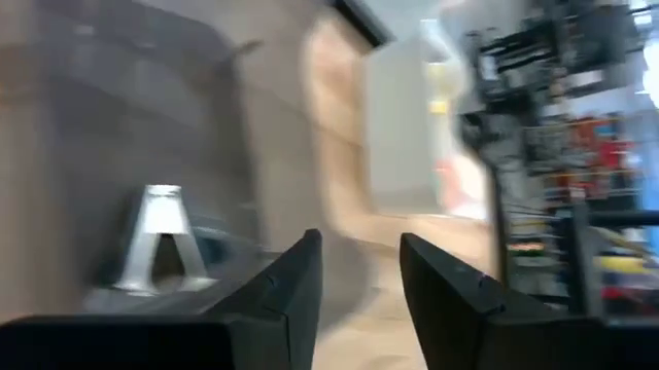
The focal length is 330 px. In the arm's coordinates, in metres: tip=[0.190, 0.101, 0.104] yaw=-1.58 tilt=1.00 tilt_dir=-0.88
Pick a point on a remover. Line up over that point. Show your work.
Remover: at (155, 242)
Where the gripper would land: (190, 253)
Gap right in the image ~ -0.023 m
Gap up in the image ~ 0.005 m
Image right, in the arm's axes = (cos(yaw), sin(yaw)) = (cos(-1.58), sin(-1.58)) = (-0.009, -1.000)
Image up, in the arm's axes = (-sin(yaw), cos(yaw)) = (1.000, -0.009)
Move = gap right * image right + gap up * image up = -0.023 * (-0.009, -1.000) + 0.005 * (1.000, -0.009) = (0.005, 0.023) m
Target = tip + move = (0.190, 0.101) + (0.005, 0.023) = (0.195, 0.124) m
Length of the move = sqrt(0.005**2 + 0.023**2) = 0.024 m
Already lined up (within 0.02 m)? 0.024 >= 0.02, so no
